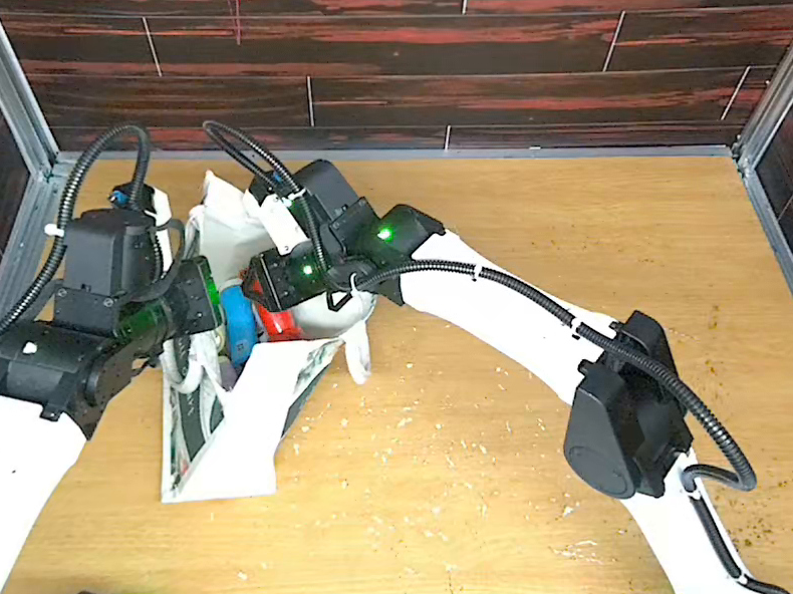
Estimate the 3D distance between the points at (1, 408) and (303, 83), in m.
0.747
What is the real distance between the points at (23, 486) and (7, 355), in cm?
9.2
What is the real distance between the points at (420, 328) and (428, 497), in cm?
22.7
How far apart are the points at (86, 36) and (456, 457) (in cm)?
76.8
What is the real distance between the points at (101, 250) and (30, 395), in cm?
11.1
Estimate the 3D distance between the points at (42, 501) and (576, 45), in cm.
90.2
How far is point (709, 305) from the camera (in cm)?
103.9
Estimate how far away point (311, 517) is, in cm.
86.0
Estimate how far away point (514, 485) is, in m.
0.882
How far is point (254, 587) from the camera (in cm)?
81.1
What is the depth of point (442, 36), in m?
1.041
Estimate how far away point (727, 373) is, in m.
0.975
